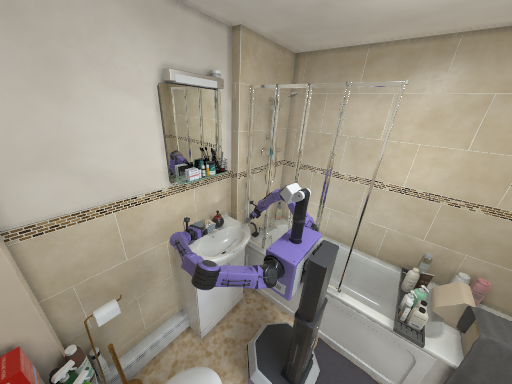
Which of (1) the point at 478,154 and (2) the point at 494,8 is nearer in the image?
(2) the point at 494,8

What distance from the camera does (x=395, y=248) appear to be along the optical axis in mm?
1751

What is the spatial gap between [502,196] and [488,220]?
0.18 meters

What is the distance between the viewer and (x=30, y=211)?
0.83 metres

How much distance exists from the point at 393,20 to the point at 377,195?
1226 mm

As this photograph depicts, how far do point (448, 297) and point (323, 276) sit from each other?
1.16m

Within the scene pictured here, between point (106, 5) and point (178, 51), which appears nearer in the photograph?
point (106, 5)

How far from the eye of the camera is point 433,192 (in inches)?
58.18

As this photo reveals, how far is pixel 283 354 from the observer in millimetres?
1379

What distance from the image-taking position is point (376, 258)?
1.88m

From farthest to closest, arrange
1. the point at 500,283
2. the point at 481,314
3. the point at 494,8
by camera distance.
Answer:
the point at 500,283
the point at 481,314
the point at 494,8

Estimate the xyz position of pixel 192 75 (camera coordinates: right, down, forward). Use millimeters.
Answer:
(-374, -687, 1134)

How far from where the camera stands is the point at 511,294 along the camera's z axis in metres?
1.37

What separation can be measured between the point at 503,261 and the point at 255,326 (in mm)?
1946

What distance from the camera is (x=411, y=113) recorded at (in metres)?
1.43

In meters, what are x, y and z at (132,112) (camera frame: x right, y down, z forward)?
(-0.653, -0.420, 1.017)

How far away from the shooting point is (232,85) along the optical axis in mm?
1450

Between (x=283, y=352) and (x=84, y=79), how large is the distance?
6.506 feet

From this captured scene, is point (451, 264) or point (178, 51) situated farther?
point (451, 264)

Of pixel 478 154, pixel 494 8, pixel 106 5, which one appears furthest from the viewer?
pixel 478 154

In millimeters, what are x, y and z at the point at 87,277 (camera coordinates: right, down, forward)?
(-937, 475, 1070)

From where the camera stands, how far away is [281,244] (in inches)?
39.34

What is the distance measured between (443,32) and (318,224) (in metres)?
1.45
